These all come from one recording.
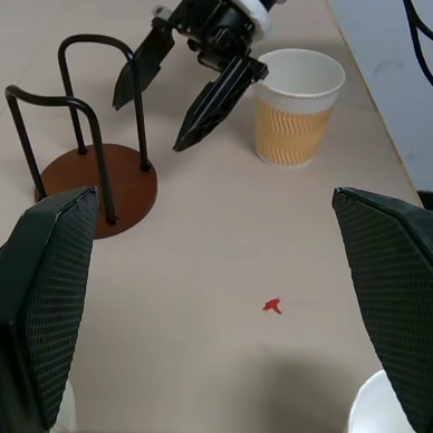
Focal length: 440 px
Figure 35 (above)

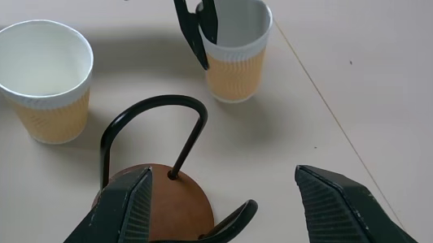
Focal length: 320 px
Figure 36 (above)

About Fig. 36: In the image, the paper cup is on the left.
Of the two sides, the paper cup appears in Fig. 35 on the right.
